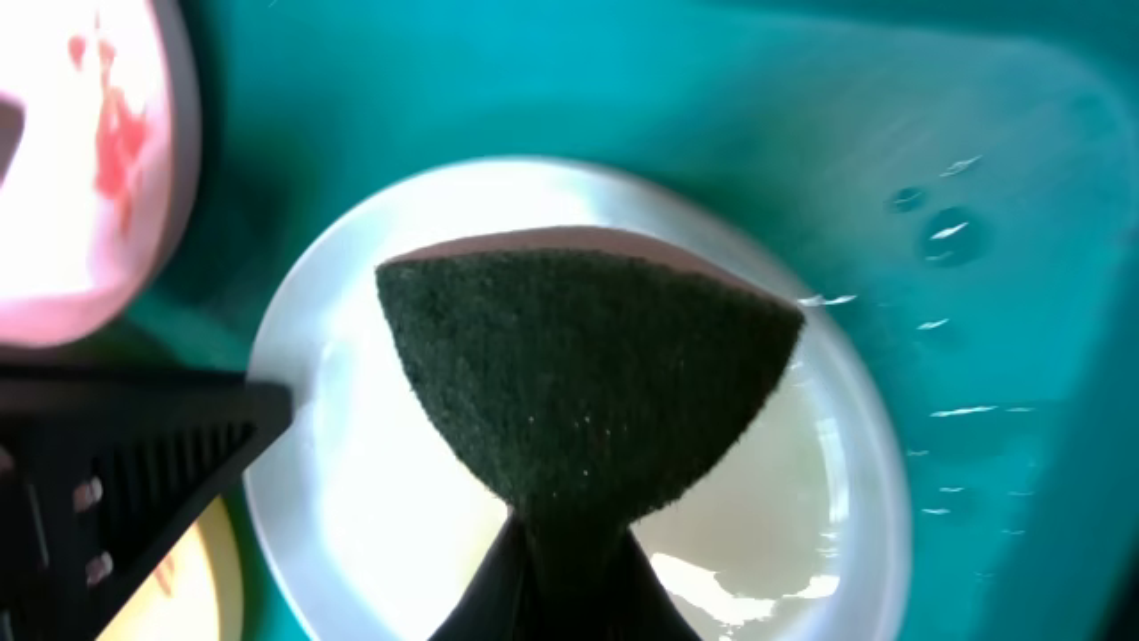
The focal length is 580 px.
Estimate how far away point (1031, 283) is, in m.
0.13
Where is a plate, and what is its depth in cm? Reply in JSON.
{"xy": [776, 549], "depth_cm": 15.9}
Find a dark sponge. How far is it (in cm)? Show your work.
Location: (595, 362)
Endpoints: (415, 388), (773, 388)
Apparent span = 773 - 415 = 358 px
Actual span ~ 4.6 cm
Distance = focal length * actual span / apparent span = 580 * 4.6 / 358 = 7.5 cm
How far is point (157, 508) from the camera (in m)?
0.15
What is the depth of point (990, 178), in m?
0.13
